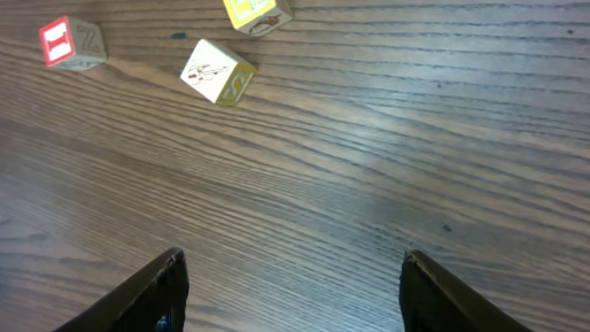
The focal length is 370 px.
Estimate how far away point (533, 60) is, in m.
0.196
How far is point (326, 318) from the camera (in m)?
0.240
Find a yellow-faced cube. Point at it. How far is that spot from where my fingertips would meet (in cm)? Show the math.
Where the fingertips would meet: at (290, 269), depth ≈ 9.5 cm
Yellow-faced cube: at (219, 72), depth ≈ 22.6 cm
Ahead = object depth - fingertip depth = 22.6 - 9.5 = 13.1 cm
Right of the fingertips ≈ -4.3 cm
Down from the fingertips ≈ -7.1 cm
Straight-line distance = √(ahead² + right² + down²) = √(13.1² + (-4.3)² + (-7.1)²) = 15.5 cm
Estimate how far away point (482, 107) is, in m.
0.204
